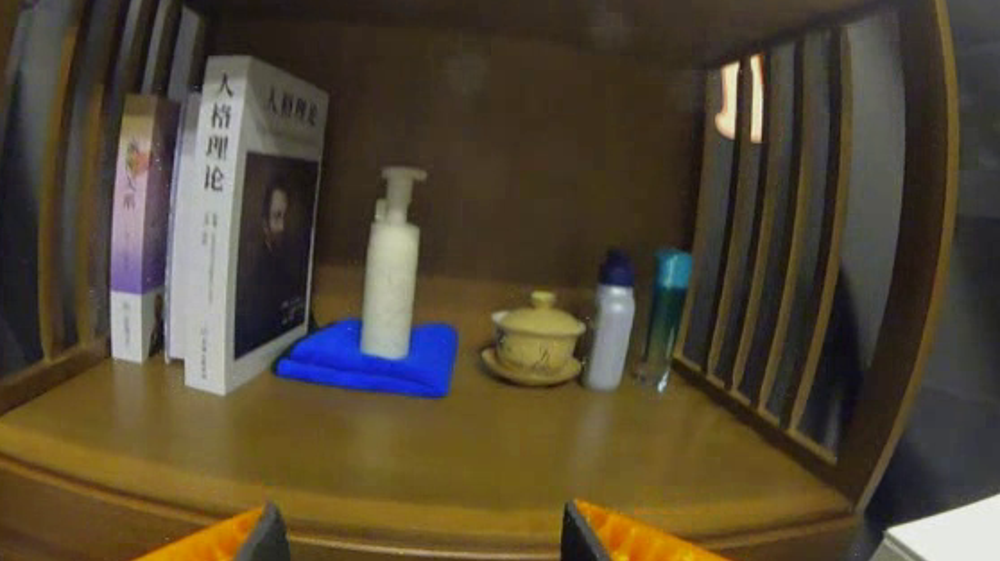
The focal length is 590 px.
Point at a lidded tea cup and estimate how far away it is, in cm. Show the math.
Location: (536, 337)
Edges: (492, 334), (579, 342)
Size in pixels = √((579 - 492)² + (342 - 334)²) = 87 px
Physical size ≈ 7.4 cm
Depth = focal length · physical size / size in pixels = 590 · 7.4 / 87 = 50.2 cm
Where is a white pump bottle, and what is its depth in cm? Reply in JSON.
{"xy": [391, 266], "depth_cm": 48.3}
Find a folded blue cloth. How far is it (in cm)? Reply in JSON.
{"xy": [362, 371], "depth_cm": 44.5}
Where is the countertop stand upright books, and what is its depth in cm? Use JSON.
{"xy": [237, 226], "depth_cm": 38.7}
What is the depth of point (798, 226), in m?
0.37
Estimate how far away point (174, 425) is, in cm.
33.2
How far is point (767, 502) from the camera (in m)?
0.28
